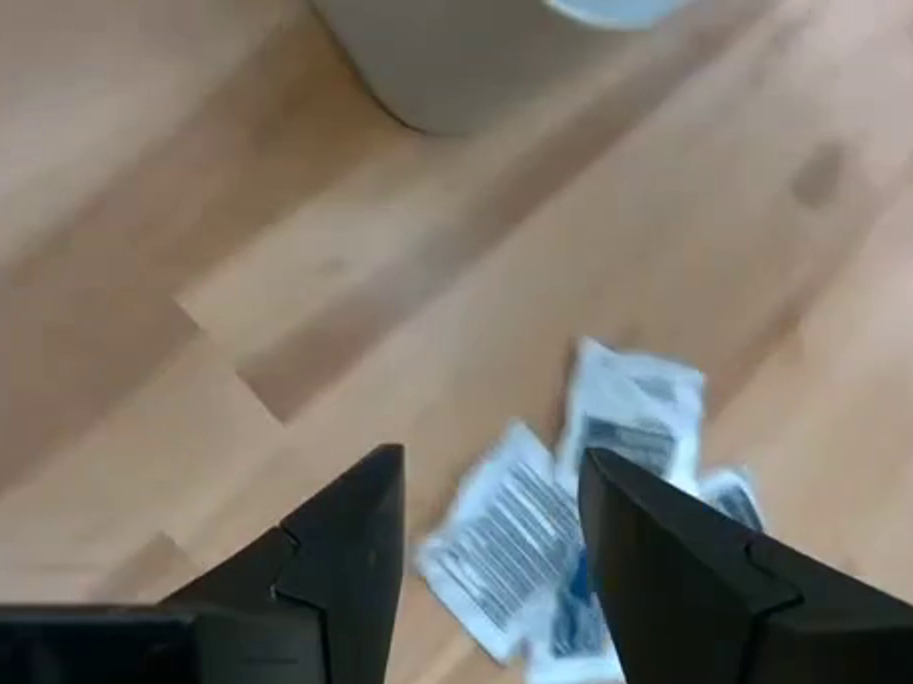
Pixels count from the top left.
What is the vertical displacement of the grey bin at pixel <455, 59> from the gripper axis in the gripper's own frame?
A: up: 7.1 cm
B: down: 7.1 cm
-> A: up: 7.1 cm
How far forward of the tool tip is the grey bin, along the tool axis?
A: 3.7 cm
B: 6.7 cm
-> B: 6.7 cm
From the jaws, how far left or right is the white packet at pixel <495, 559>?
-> right: 0.9 cm
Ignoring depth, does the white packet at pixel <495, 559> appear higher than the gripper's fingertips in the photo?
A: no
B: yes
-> A: no
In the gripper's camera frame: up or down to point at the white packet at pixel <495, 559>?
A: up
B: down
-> B: down
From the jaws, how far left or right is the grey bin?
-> left: 0.5 cm
